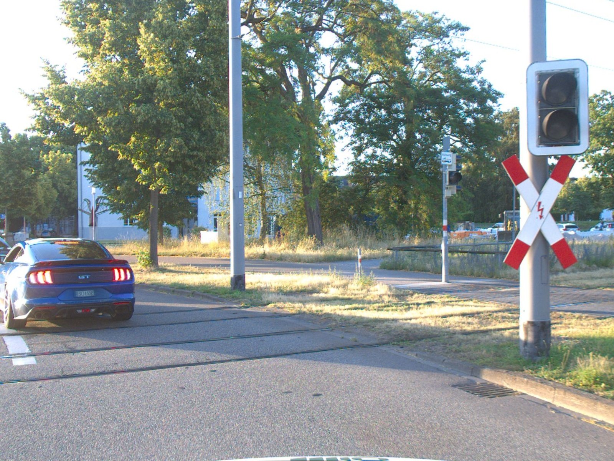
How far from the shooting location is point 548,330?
29.8 feet

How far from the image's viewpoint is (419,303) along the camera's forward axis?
40.9 ft

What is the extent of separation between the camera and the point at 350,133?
1361 inches

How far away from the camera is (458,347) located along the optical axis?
25.4ft

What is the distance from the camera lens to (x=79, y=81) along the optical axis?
59.8ft

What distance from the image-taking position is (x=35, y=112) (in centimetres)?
2085

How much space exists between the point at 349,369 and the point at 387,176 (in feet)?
87.4

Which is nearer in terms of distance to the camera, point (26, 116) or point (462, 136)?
point (26, 116)

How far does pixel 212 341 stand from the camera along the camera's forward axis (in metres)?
8.44

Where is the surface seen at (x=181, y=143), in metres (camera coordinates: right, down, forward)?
(-3.67, -2.42, 18.08)

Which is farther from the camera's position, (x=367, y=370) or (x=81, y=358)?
(x=81, y=358)

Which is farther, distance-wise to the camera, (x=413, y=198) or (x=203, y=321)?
(x=413, y=198)

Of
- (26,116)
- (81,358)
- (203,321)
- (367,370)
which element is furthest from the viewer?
(26,116)

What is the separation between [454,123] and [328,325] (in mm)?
24895

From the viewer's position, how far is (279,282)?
15.8 metres

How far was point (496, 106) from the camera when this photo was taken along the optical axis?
3586cm

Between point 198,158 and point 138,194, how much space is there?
48.5 feet

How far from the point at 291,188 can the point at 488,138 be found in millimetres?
11573

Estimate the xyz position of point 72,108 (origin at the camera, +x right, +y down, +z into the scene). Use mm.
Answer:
(-6881, -3415, 18162)

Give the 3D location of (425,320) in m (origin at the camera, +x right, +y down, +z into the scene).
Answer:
(1.90, 1.39, 9.99)

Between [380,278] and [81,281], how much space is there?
10.5 metres

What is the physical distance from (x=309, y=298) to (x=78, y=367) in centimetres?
687

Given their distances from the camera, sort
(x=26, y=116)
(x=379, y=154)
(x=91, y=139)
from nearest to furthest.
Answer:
(x=91, y=139), (x=26, y=116), (x=379, y=154)
